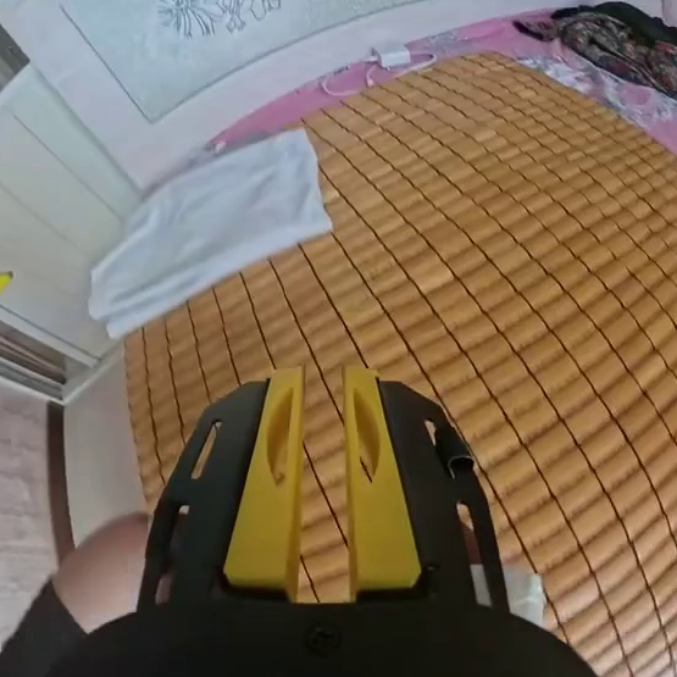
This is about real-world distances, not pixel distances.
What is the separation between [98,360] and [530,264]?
1575mm

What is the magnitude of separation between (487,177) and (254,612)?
0.477 m

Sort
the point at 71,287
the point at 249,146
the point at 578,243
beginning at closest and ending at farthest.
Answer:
the point at 578,243
the point at 249,146
the point at 71,287

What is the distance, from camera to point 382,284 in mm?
358

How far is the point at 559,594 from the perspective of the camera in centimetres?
18.6

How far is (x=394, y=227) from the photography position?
393mm

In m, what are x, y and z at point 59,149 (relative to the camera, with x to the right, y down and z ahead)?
(-0.678, -0.488, 0.605)

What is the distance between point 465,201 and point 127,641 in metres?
0.450

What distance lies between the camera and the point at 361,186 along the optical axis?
17.41 inches

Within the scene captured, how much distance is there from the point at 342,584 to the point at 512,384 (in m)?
0.227

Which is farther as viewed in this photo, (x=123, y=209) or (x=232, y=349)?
(x=123, y=209)

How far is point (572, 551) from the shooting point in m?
0.199

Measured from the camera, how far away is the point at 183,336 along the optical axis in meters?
0.413

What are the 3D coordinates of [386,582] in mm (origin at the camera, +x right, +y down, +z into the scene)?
(9, 45, 53)

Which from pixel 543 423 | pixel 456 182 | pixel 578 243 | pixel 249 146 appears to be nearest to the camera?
pixel 543 423

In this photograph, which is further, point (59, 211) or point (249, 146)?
point (59, 211)

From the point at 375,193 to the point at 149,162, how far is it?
0.550 metres

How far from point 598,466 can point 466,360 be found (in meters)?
0.150

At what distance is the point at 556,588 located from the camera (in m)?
0.188

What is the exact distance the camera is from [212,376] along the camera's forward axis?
0.369 metres

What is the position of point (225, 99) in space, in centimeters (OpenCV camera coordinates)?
(-23.4, -51.5, 61.3)

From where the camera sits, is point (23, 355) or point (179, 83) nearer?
point (179, 83)

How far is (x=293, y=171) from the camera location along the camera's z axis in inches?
18.36
